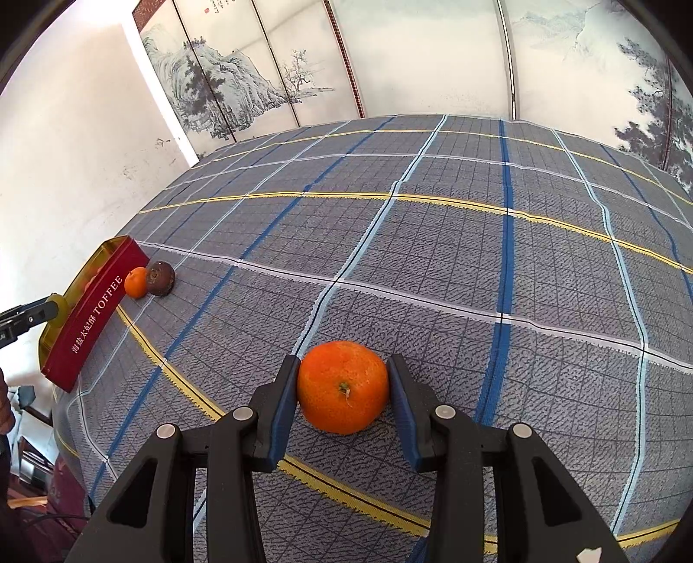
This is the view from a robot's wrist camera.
distance from camera to pixel [278, 182]?
Answer: 32.7 centimeters
Check which of pixel [382, 351] and pixel [255, 82] is farther from the camera.
Answer: pixel [255, 82]
Next: pixel [553, 312] or pixel [398, 239], which is closer to the camera?
Answer: pixel [553, 312]
Which is closest to the camera between pixel [532, 243] and pixel [414, 354]?
Answer: pixel [414, 354]
Estimate how far pixel [532, 243] lies from pixel [553, 312] in the physical scene.
Answer: 6.0 centimeters
